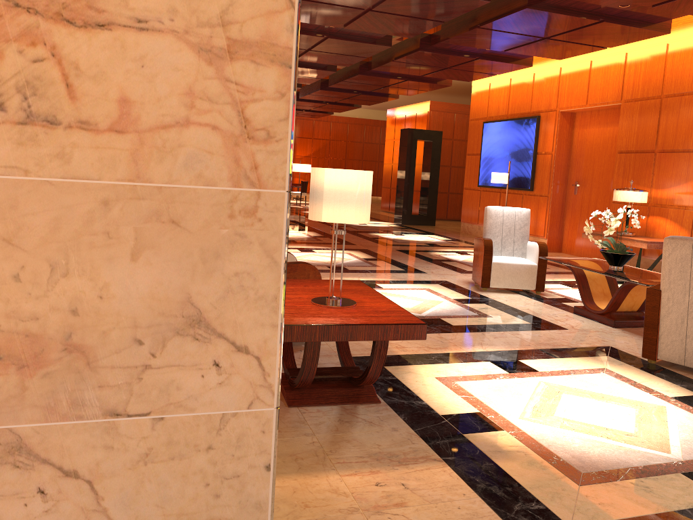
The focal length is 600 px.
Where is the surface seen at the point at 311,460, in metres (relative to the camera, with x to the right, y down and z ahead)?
(-0.15, 0.98, 2.61)

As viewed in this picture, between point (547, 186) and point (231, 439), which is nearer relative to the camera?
point (231, 439)

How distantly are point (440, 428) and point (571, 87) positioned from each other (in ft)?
30.4

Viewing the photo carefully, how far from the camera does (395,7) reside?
7.28 m

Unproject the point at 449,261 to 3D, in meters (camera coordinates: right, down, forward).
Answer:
(1.57, 0.39, 9.21)

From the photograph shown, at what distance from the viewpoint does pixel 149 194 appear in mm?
1480

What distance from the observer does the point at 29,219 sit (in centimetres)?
140

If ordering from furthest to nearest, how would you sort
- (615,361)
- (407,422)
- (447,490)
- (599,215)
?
1. (599,215)
2. (615,361)
3. (407,422)
4. (447,490)

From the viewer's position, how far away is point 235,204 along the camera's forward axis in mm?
1549

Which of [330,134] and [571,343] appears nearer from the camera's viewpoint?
[571,343]

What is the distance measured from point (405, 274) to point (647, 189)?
4.21 meters

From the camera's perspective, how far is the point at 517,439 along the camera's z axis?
9.73ft

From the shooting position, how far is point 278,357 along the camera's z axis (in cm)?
164

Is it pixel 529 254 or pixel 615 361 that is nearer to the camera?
pixel 615 361

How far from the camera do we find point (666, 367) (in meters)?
4.34

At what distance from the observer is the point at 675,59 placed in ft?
28.4

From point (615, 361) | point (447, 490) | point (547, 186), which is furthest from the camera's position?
point (547, 186)

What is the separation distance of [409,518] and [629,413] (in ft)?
5.97

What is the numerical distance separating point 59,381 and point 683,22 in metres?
9.62

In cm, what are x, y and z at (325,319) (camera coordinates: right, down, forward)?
(-10, 41, 292)

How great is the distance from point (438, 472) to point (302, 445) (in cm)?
63

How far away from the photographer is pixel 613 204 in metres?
9.72

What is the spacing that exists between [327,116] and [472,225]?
46.3 feet
